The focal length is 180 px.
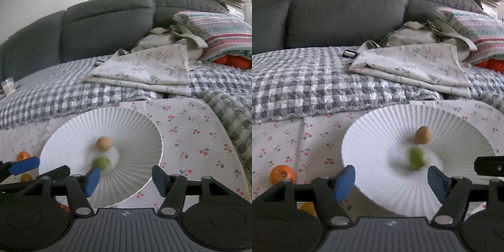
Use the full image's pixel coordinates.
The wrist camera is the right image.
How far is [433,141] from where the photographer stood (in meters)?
0.280

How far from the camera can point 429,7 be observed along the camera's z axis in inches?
30.52

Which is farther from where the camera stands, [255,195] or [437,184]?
[255,195]

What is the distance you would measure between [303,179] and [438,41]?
2.029ft

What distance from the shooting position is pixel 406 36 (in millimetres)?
606

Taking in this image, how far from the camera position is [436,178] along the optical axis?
116 mm

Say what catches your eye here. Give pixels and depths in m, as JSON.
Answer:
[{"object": "orange", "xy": [281, 174], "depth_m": 0.199}]

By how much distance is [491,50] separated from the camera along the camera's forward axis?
47.2cm

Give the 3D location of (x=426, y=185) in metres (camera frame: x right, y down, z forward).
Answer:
(0.062, 0.078, 0.215)

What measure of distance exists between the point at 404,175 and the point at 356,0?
0.820m

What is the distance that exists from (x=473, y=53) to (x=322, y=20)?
2.199ft

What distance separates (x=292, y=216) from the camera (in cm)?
6.0

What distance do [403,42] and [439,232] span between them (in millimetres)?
642

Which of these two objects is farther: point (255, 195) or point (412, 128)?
point (412, 128)

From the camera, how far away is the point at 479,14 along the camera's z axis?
580 millimetres

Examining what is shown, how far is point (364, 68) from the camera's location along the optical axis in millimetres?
396

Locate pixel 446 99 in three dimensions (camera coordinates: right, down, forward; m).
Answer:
(0.171, -0.068, 0.416)

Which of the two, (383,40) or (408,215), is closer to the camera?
(408,215)
